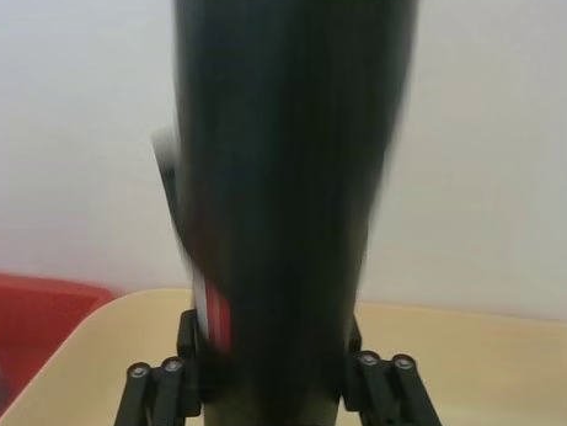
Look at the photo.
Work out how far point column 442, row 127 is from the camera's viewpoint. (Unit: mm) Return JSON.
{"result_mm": 291}
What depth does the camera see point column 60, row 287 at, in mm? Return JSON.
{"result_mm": 369}
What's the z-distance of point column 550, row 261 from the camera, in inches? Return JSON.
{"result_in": 12.4}
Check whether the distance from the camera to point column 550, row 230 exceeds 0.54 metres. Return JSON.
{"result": false}
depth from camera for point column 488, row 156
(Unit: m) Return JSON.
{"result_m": 0.294}
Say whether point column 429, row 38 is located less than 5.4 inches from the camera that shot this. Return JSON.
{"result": false}
